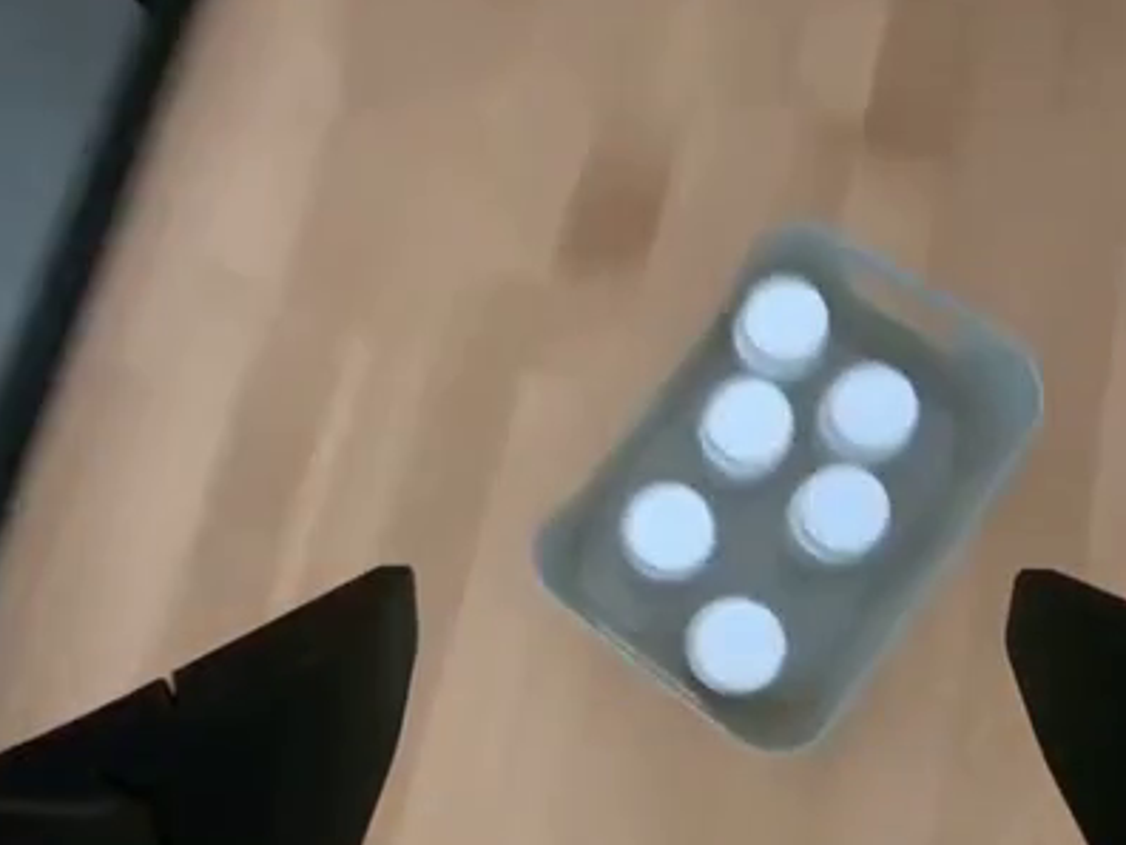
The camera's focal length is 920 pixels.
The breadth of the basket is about 21.6 centimeters.
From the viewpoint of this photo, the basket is 44.2 centimeters away.
